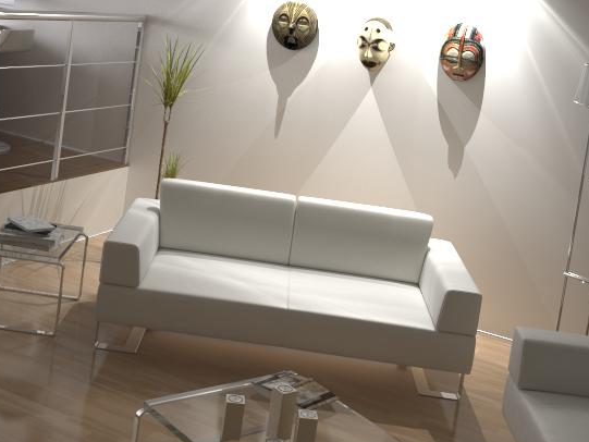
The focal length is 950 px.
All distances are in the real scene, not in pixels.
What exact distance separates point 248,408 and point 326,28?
2799 mm

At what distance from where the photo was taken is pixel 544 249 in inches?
218

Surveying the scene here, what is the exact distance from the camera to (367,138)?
5859 millimetres

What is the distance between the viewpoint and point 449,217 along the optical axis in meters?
5.73

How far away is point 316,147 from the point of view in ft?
19.7

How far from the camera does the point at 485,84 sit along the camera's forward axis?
549 cm

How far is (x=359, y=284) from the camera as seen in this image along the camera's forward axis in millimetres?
4971

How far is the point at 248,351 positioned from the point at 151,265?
66 centimetres

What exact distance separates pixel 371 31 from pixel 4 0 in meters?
3.08

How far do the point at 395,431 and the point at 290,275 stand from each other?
3.16 feet

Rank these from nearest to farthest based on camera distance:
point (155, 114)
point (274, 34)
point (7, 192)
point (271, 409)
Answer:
point (271, 409) < point (7, 192) < point (274, 34) < point (155, 114)

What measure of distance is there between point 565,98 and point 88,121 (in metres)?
3.29

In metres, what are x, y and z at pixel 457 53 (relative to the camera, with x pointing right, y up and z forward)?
(0.95, 0.96, 5.46)

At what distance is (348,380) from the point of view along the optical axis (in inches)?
190

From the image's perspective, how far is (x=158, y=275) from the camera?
4674 mm

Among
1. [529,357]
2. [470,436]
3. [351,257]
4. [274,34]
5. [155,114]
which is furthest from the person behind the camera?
[155,114]

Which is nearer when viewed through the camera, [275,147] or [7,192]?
[7,192]

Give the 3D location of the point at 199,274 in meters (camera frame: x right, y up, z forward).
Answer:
(-0.46, -0.26, 4.75)

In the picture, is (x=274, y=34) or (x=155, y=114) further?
(x=155, y=114)

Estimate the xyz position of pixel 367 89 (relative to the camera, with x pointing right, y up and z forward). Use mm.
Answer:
(448, 798, 5799)

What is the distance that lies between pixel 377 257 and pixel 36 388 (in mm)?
1844

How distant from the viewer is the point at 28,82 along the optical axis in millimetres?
6892

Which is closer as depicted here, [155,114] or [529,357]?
[529,357]
